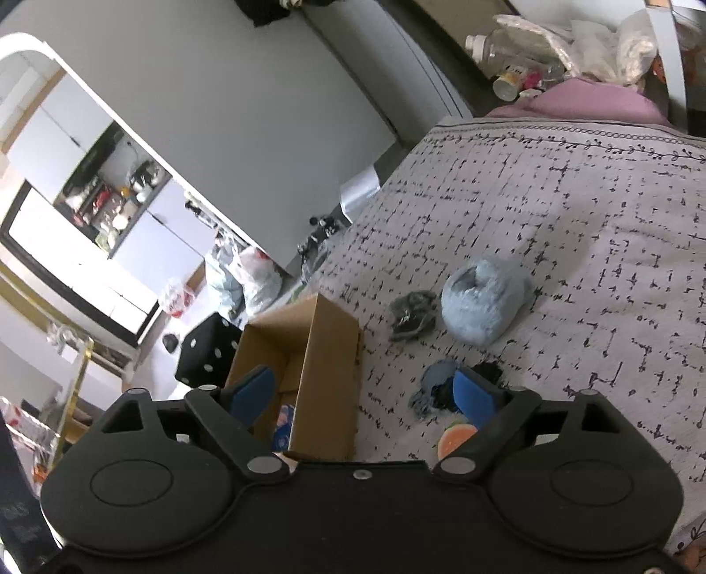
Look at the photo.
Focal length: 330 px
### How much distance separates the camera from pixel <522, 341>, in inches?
11.7in

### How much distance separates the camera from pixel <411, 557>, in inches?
1.4in

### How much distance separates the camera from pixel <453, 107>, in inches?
46.9in

